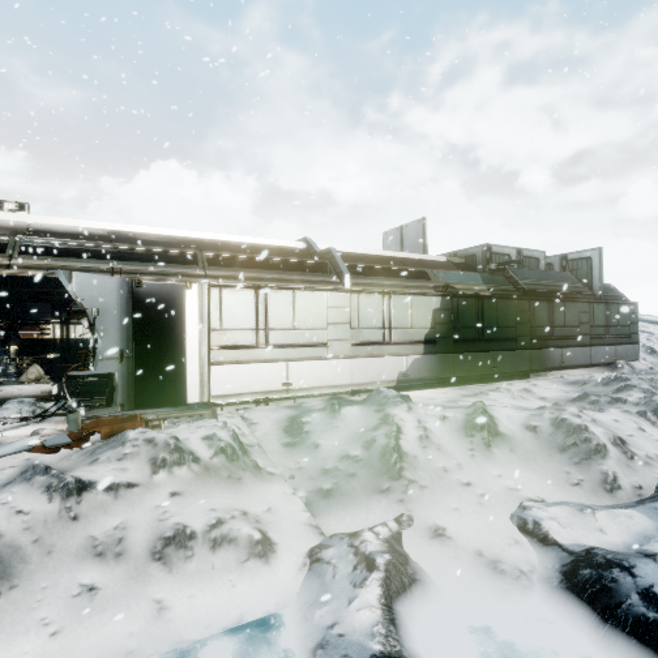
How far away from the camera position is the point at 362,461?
6821 mm

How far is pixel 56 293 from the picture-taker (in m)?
14.6

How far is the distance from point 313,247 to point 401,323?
3770 millimetres

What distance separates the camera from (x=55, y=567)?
440cm

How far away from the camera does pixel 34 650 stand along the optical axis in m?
3.71

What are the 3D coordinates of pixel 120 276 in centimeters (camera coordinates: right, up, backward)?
(-436, 111, -914)

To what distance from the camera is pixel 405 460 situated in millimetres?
6699

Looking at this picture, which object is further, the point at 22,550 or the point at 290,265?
the point at 290,265

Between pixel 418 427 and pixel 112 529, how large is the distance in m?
5.03

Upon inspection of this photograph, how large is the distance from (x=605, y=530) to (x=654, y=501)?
131 centimetres

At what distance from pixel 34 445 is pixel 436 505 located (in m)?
5.97

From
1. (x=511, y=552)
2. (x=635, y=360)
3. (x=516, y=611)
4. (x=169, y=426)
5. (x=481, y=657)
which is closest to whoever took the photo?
(x=481, y=657)

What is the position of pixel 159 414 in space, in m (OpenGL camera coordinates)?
(-3.33, -1.70, -8.54)

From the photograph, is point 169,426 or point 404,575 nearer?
point 404,575

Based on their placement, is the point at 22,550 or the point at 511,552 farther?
the point at 511,552

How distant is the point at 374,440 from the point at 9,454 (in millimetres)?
5435

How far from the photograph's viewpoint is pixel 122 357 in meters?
8.75

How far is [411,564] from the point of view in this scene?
188 inches

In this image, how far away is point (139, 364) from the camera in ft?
29.9

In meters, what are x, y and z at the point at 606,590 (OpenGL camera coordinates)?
(2.72, -2.57, -3.90)

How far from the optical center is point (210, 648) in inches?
154

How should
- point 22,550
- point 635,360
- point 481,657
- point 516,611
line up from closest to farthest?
point 481,657, point 516,611, point 22,550, point 635,360

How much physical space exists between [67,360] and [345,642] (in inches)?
612
